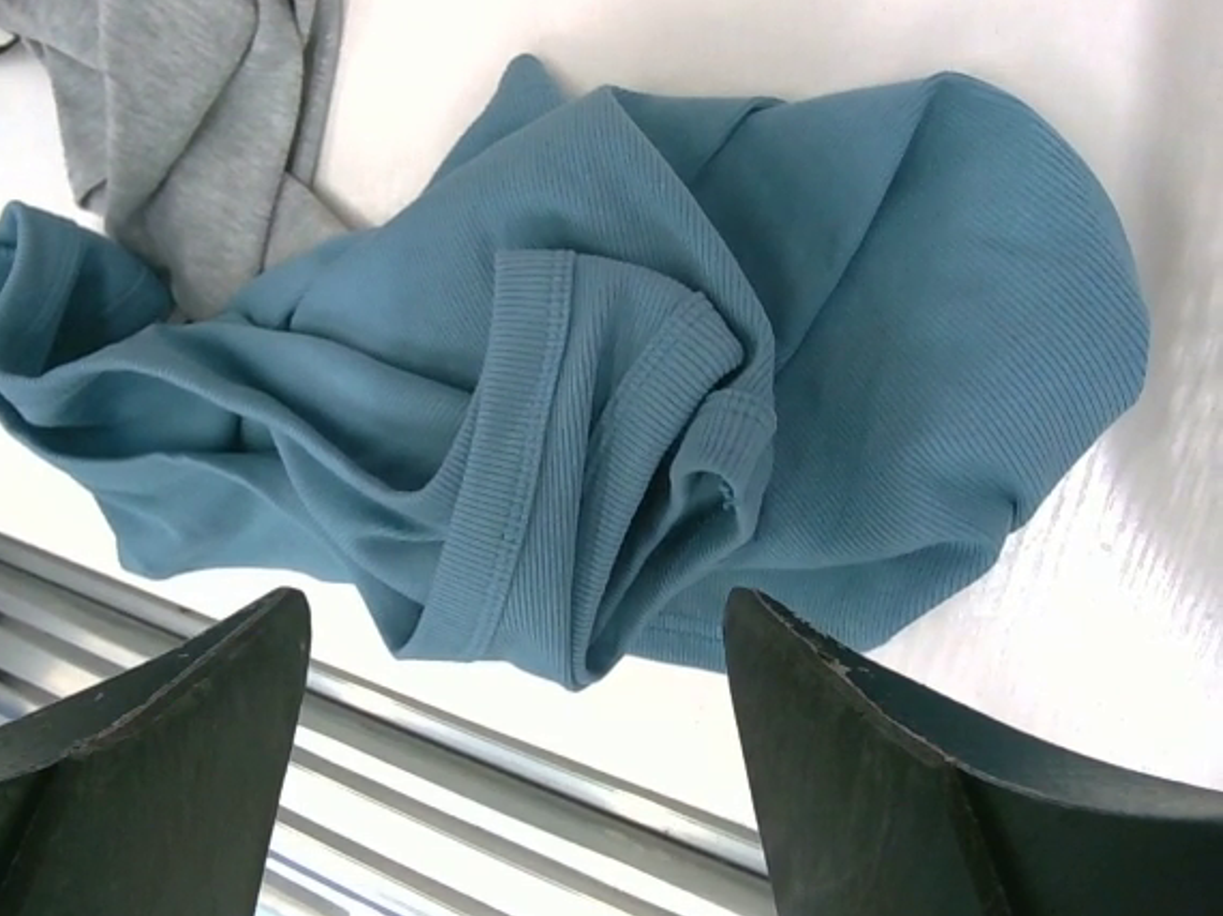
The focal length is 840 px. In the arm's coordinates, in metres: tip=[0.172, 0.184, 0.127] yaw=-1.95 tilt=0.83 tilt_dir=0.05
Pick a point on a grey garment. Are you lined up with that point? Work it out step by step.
Grey garment: pixel (204, 95)
Where the gripper would land, going straight down: (621, 542)
Gap right in the image ≈ -0.146 m
Gap up in the image ≈ 0.126 m
Image right, in the arm's axes = (cos(yaw), sin(yaw)) = (cos(-1.95), sin(-1.95)) = (-0.370, -0.929)
Image up, in the arm's axes = (-sin(yaw), cos(yaw)) = (0.929, -0.370)
Move = gap right · image right + gap up · image up = -0.146 · (-0.370, -0.929) + 0.126 · (0.929, -0.370) = (0.171, 0.089) m
Goal = tip + move = (0.172, 0.184) + (0.171, 0.089) = (0.343, 0.273) m
Distance to move = √(0.171² + 0.089²) = 0.193 m
Lined up (within 0.02 m)? 0.193 ≥ 0.02, so no
